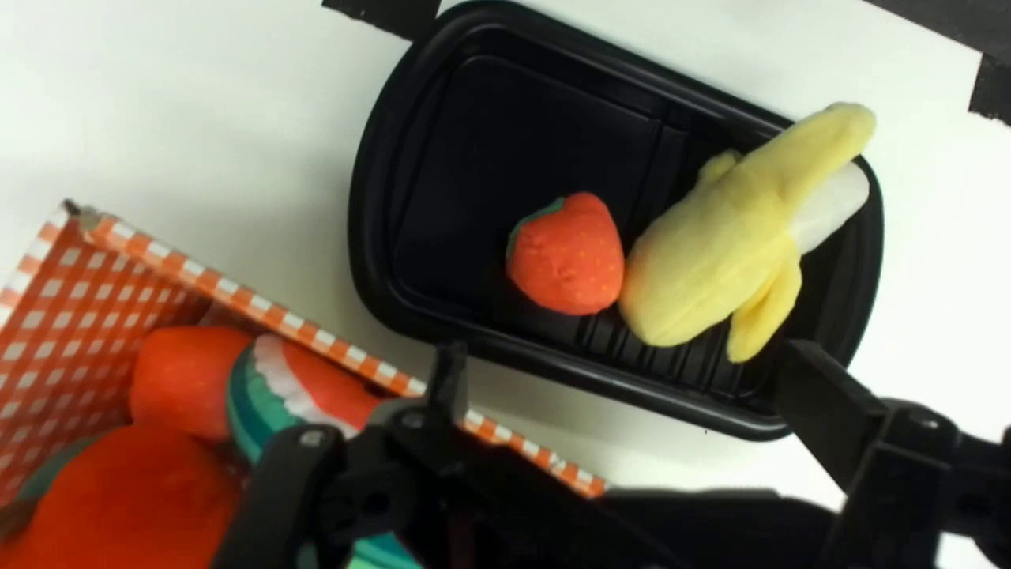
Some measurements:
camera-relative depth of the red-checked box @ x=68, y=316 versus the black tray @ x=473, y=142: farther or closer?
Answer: Closer
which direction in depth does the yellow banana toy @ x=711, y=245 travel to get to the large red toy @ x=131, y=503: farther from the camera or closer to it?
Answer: Closer
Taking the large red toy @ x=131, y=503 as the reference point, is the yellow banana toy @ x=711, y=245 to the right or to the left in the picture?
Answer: Right
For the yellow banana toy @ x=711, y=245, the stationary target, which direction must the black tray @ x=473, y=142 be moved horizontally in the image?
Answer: Right
